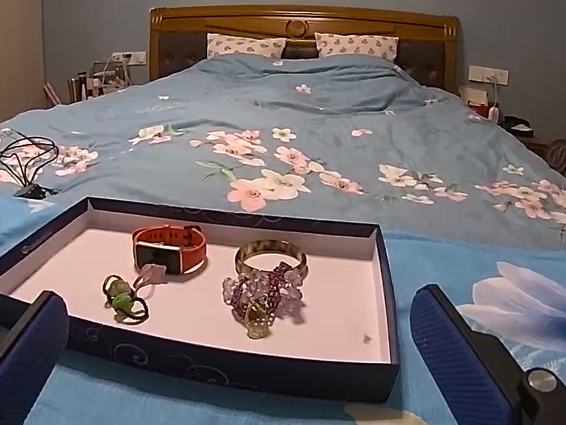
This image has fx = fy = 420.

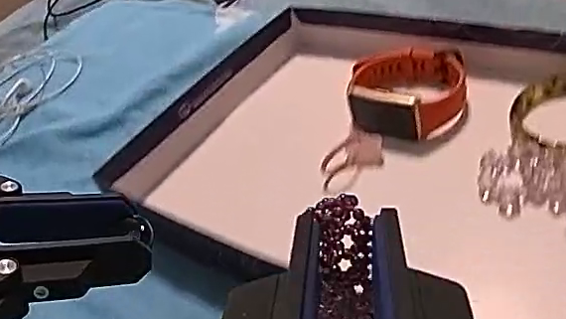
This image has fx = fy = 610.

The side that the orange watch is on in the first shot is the left.
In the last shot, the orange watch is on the right.
